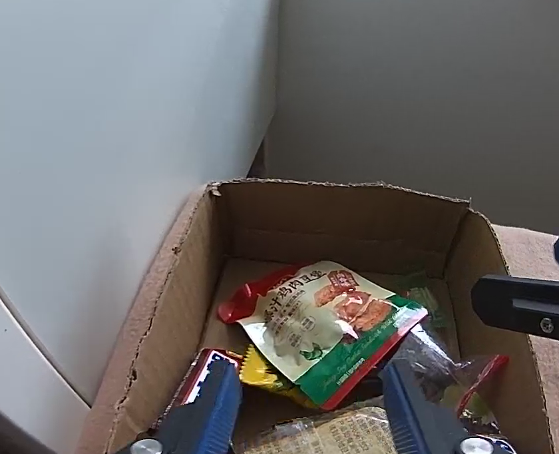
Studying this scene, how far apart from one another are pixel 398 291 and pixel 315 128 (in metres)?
0.534

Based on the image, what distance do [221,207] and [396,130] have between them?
54.5cm

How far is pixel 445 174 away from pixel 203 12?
58.0cm

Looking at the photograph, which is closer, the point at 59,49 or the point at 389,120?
the point at 59,49

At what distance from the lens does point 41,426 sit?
0.150m

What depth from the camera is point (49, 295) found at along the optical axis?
0.173 meters

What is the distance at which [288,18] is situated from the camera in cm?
61.3

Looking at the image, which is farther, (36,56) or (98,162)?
(98,162)

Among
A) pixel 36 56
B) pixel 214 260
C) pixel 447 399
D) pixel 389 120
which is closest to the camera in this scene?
pixel 36 56

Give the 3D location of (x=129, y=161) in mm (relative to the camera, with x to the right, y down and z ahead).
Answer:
(-94, -42, 244)

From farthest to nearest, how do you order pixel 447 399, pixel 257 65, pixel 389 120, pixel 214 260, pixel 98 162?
pixel 389 120
pixel 257 65
pixel 214 260
pixel 98 162
pixel 447 399

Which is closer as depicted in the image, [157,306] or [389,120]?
[157,306]

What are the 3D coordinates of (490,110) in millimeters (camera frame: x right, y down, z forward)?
(367, -215, 639)

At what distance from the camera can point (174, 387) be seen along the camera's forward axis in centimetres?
18.2

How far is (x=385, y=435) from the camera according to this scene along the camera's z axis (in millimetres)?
147

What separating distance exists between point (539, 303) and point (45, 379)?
202 mm

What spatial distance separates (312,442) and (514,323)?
9.2 centimetres

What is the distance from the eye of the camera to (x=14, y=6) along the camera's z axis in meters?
0.118

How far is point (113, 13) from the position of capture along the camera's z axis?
191mm

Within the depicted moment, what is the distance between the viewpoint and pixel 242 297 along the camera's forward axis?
235 millimetres

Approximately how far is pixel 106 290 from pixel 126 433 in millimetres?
111

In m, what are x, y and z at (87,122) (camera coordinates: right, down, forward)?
(-0.099, -0.055, 0.191)

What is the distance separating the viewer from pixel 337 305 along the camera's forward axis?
206 mm
